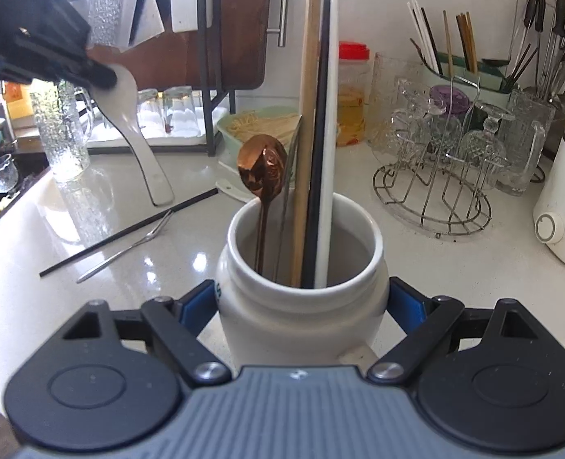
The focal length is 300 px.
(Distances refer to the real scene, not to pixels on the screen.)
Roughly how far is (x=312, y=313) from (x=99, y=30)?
514 millimetres

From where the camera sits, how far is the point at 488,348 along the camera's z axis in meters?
0.055

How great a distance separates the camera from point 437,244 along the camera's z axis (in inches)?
12.11

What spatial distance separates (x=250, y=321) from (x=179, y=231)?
0.242 m

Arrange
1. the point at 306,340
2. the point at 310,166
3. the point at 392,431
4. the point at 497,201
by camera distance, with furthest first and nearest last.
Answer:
the point at 497,201, the point at 310,166, the point at 306,340, the point at 392,431

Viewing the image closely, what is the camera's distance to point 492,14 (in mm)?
356

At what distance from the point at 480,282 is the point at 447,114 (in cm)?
20.5

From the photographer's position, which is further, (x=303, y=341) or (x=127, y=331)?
(x=303, y=341)

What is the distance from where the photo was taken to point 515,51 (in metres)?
0.354

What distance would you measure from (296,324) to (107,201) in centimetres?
36.4

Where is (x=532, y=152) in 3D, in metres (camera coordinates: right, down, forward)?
(0.345, -0.101, 0.303)

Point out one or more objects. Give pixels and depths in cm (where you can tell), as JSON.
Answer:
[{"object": "small fork", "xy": [127, 246], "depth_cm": 30.3}, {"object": "copper spoon", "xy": [262, 166], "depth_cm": 12.5}, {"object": "white ceramic jar", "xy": [301, 317], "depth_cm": 10.2}, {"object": "wire glass stand", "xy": [438, 162]}, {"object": "white chopstick", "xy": [332, 121]}, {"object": "black chopstick", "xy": [321, 142], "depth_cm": 12.7}]

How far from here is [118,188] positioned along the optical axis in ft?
1.273

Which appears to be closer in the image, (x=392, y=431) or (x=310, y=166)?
(x=392, y=431)

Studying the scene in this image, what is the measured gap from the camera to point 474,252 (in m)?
0.297

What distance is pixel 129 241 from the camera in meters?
0.309

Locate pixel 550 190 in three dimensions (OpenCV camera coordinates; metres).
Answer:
(0.357, -0.045, 0.284)

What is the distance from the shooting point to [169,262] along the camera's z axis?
0.289m
